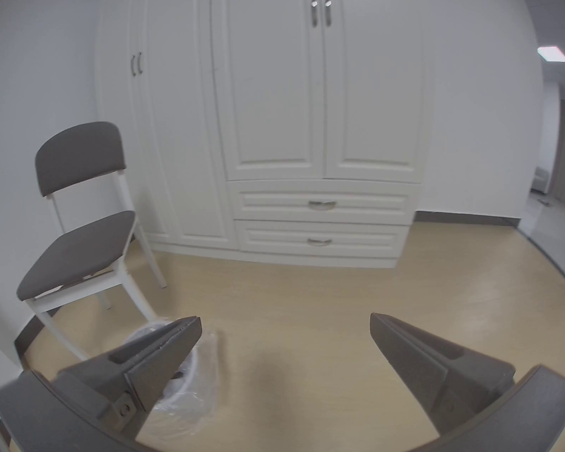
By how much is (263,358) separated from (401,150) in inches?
34.27

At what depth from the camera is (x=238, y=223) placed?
2.795ft

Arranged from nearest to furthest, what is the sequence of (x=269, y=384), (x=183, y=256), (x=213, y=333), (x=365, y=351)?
(x=269, y=384), (x=365, y=351), (x=213, y=333), (x=183, y=256)

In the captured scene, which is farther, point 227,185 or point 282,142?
point 227,185

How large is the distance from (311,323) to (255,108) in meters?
0.816

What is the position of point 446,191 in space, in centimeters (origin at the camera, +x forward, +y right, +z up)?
(105.4, 119.0, 25.2)

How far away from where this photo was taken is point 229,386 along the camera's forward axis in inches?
17.35

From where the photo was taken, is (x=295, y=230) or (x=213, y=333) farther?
(x=295, y=230)

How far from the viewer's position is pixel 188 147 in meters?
0.702

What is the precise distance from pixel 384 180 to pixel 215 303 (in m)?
0.851

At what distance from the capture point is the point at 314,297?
2.446ft

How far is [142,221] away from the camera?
966 mm

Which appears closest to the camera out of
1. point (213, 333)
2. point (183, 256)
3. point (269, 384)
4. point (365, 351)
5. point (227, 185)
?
point (269, 384)

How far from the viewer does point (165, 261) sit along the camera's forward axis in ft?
3.281

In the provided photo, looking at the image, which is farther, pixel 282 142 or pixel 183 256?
pixel 183 256

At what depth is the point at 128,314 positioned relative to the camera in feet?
2.124

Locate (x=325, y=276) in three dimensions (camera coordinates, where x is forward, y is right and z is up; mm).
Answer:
(850, 206, -241)

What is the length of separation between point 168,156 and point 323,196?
2.346 feet

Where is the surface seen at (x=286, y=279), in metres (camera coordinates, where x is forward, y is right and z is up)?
(0.852, 0.017, -0.253)

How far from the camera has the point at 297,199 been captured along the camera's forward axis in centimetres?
73.5

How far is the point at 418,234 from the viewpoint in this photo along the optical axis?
1088 millimetres

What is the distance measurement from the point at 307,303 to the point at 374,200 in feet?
1.619

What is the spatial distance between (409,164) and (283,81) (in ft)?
1.768
